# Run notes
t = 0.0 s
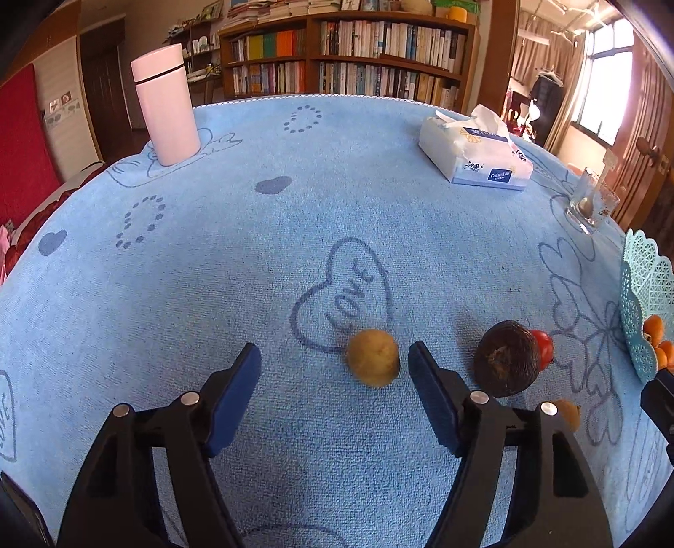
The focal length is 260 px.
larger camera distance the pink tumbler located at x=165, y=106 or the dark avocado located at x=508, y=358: the pink tumbler
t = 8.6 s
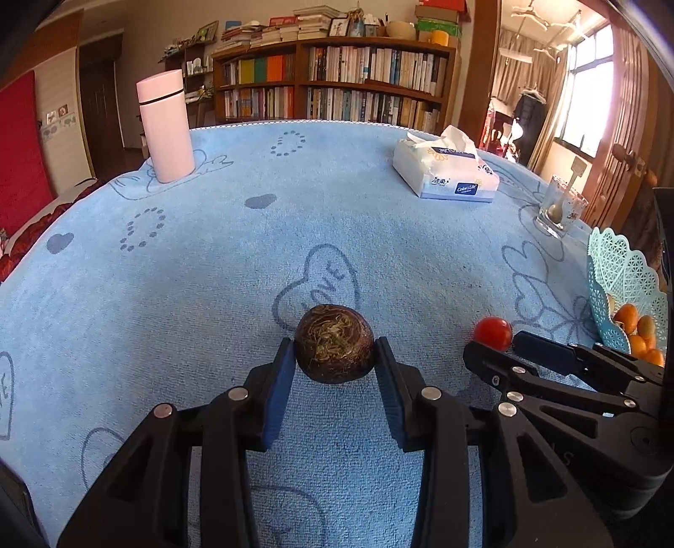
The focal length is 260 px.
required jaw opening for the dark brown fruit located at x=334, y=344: 1.4 inches
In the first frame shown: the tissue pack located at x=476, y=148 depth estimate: 8.5 inches
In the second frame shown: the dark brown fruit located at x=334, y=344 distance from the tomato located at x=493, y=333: 4.2 inches
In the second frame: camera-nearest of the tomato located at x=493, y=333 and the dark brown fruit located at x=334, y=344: the dark brown fruit
